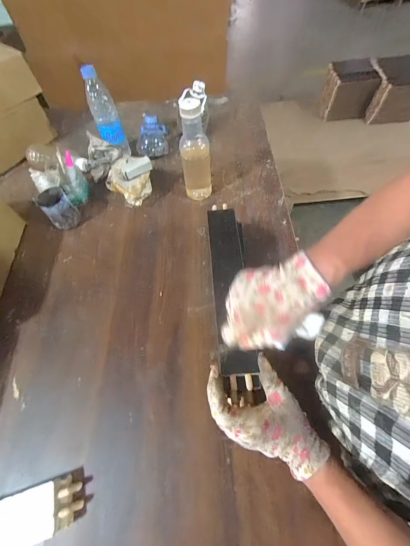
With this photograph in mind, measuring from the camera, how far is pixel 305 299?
0.25 m

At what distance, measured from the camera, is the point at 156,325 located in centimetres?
45.7

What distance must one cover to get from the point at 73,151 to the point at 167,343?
724 millimetres

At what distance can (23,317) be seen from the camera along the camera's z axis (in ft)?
1.55

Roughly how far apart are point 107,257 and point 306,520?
1.795ft

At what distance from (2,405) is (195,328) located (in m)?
0.34

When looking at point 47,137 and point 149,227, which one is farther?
point 47,137

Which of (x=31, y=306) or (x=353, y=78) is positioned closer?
(x=31, y=306)

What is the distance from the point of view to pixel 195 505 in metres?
0.33

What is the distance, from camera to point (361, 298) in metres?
0.27

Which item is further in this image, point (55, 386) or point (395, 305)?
point (55, 386)

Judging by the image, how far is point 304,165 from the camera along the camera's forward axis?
1.51 metres

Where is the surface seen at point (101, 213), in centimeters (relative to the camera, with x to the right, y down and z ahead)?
(-25.7, -14.8, 60.7)

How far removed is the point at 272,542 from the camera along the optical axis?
0.31 m

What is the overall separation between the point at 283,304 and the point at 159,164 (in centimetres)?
59.8

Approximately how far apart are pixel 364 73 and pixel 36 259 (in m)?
2.07

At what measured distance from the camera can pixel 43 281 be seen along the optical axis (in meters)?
0.51

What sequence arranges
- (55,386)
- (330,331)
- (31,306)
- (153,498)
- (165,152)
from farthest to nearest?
(165,152), (31,306), (55,386), (153,498), (330,331)

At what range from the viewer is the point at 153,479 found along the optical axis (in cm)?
34.8

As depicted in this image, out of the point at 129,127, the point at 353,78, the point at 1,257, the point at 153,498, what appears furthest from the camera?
the point at 353,78

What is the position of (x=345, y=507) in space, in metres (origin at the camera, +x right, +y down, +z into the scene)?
(0.144, 0.242, 0.250)

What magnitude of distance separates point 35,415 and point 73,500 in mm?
138

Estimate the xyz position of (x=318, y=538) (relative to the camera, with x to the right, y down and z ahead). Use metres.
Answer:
(0.143, 0.333, 0.305)
